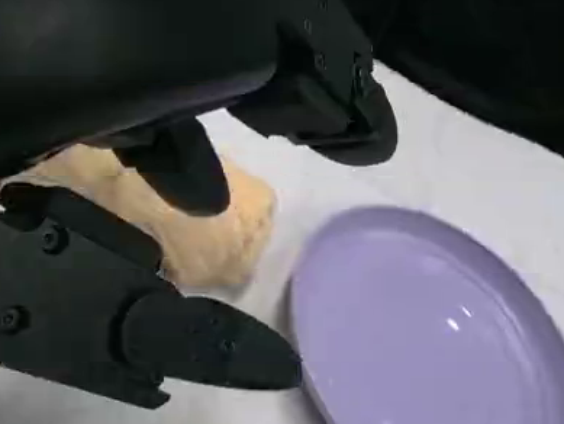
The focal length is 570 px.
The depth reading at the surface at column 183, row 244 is 11 inches.
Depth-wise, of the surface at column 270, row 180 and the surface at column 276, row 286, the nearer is the surface at column 276, row 286.
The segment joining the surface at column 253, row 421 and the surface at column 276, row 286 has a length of 3 inches.
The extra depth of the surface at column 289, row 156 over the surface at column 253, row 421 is 6 inches.
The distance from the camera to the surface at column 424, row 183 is 18 inches.
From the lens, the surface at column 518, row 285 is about 15 inches away.
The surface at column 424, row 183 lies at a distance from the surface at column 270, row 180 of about 5 inches.
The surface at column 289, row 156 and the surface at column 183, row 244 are 6 inches apart.
